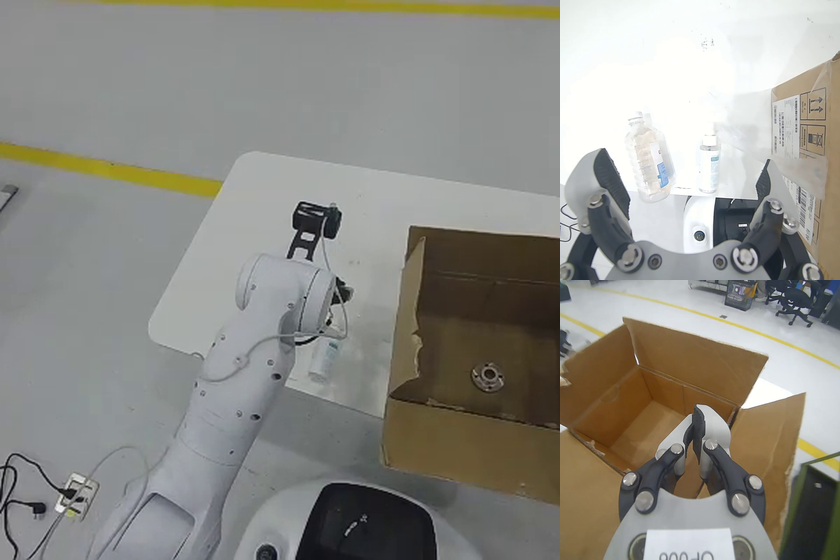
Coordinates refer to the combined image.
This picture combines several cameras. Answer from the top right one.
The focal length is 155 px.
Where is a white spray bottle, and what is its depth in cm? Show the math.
Location: (709, 165)
Edge pixels: (706, 192), (711, 122)
Span in the image = √((711 - 706)² + (192 - 122)²) = 70 px
Real span ≈ 14.3 cm
Distance = focal length × real span / span in the image = 155 × 14.3 / 70 = 31.7 cm
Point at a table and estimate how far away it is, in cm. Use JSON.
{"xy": [650, 46], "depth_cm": 30.4}
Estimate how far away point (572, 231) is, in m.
1.250
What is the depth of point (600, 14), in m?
0.302
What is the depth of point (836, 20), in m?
0.250
